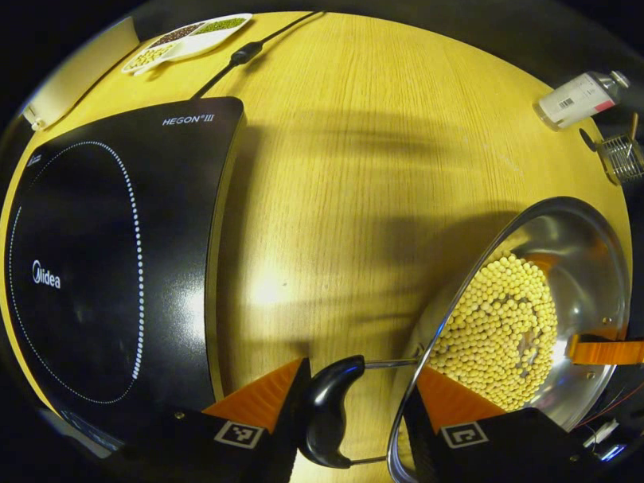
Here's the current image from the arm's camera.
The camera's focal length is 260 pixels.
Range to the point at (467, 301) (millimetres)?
167 millimetres
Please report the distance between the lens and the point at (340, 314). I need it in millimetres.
156 millimetres
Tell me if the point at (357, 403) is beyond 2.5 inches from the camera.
yes
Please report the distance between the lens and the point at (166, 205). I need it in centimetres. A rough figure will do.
11 centimetres
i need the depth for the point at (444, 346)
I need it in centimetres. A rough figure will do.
16 centimetres
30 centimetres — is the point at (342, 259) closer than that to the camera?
yes
